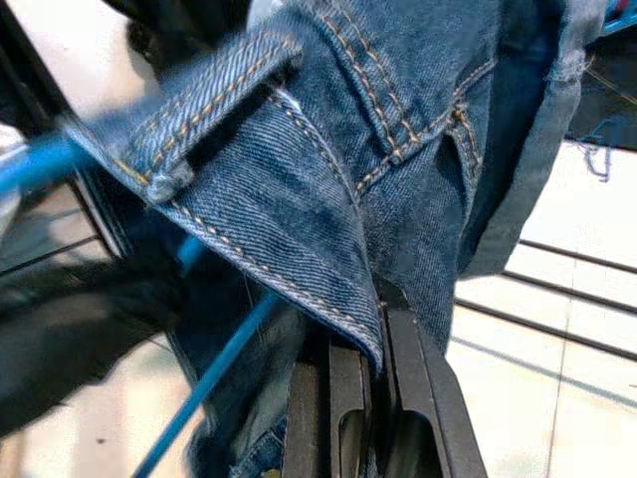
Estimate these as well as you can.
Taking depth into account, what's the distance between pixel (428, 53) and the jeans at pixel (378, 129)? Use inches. approximately 1.5 inches
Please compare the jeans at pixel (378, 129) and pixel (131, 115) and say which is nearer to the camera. pixel (131, 115)
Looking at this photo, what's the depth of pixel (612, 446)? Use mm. approximately 723 millimetres
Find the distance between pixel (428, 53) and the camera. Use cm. approximately 12.4 centimetres
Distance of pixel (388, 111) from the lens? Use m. approximately 0.108 metres
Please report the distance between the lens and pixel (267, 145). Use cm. approximately 8.0 centimetres
